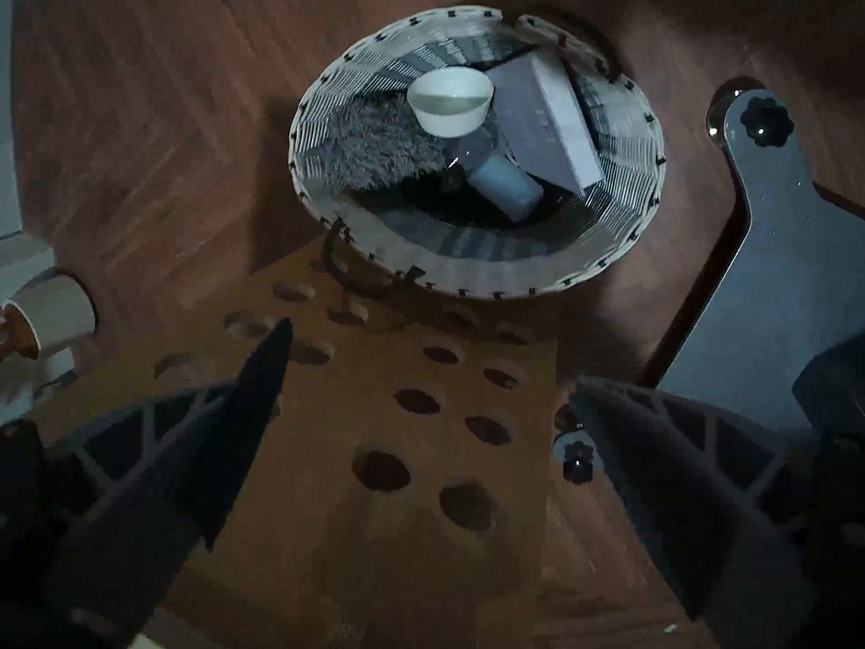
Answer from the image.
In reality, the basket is 14.9 in wide.
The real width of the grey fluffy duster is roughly 5.6 in.
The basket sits 21.5 in from the camera.
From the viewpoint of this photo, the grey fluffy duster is 21.7 in away.
